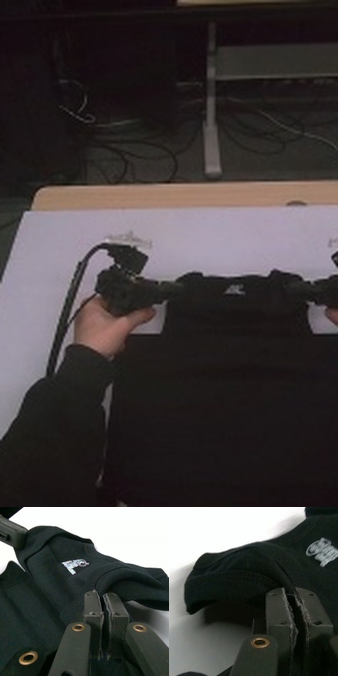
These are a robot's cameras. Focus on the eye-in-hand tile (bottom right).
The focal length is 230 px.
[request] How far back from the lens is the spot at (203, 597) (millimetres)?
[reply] 136mm
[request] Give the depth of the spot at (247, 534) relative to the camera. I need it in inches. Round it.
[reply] 9in
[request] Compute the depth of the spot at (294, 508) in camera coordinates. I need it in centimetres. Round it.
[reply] 29cm
